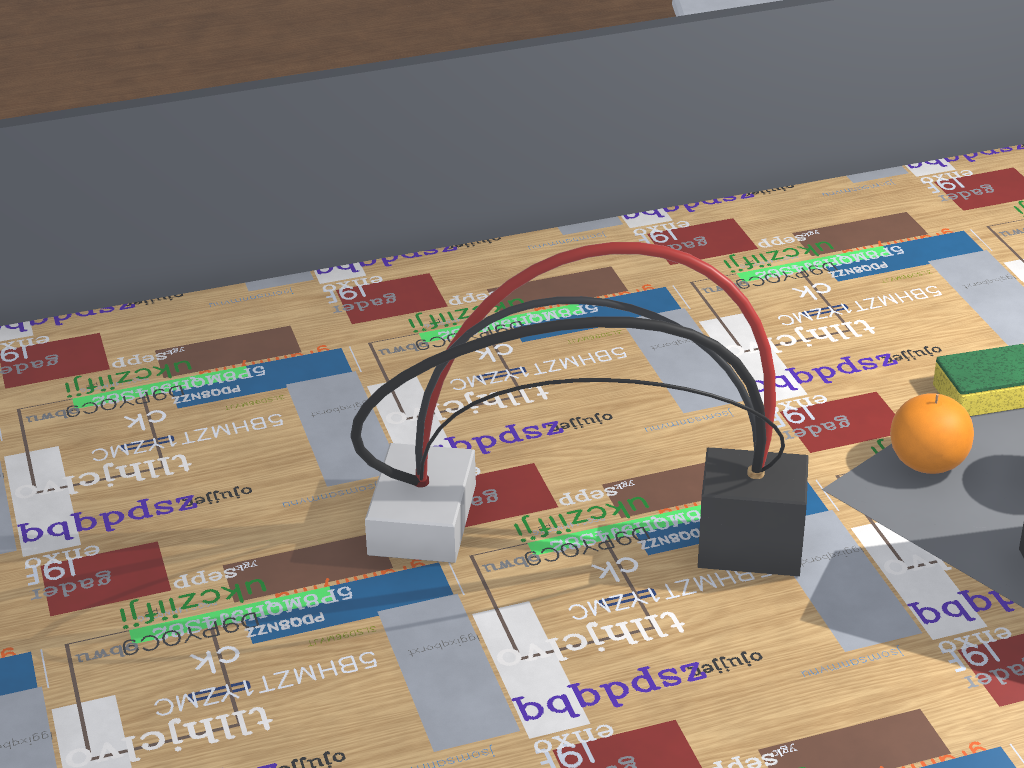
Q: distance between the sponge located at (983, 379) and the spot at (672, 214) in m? About 0.50 meters, straight-line.
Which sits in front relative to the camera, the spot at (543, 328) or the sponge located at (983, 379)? The spot at (543, 328) is nearer.
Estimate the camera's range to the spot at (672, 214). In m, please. Depth: 2.38 meters.
